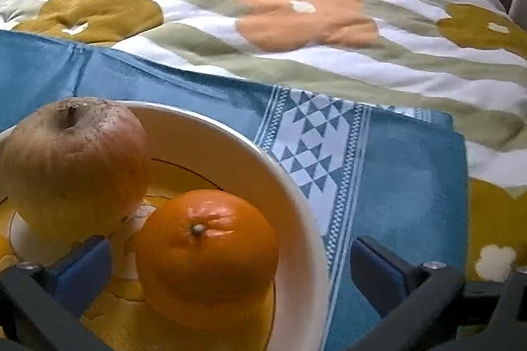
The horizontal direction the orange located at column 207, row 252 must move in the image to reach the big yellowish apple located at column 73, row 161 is left.
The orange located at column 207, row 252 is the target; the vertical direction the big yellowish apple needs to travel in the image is down.
